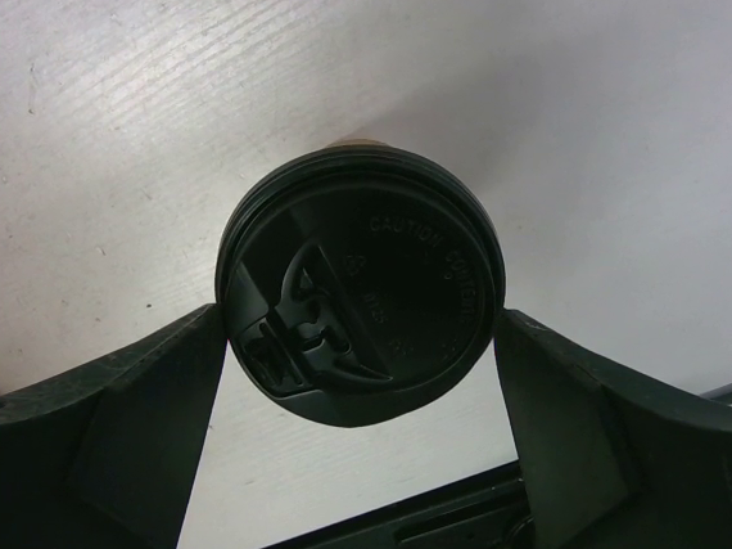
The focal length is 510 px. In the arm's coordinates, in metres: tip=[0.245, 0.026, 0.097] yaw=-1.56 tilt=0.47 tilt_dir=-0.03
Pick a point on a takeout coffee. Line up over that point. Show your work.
Takeout coffee: at (361, 288)
Spot straight below the gripper: (358, 317)
Gap right in the image ≈ 0.001 m
Gap up in the image ≈ 0.012 m
Image right, in the arm's axes = (cos(yaw), sin(yaw)) = (cos(-1.56), sin(-1.56)) = (0.011, -1.000)
Image up, in the arm's axes = (-sin(yaw), cos(yaw)) = (1.000, 0.011)
Move = gap right × image right + gap up × image up = 0.001 × (0.011, -1.000) + 0.012 × (1.000, 0.011) = (0.012, -0.001) m
Goal = tip + move = (0.245, 0.026) + (0.012, -0.001) = (0.257, 0.025) m
Length of the move = √(0.012² + (-0.001)²) = 0.012 m
Already lined up (within 0.02 m)? 0.012 < 0.02, so yes
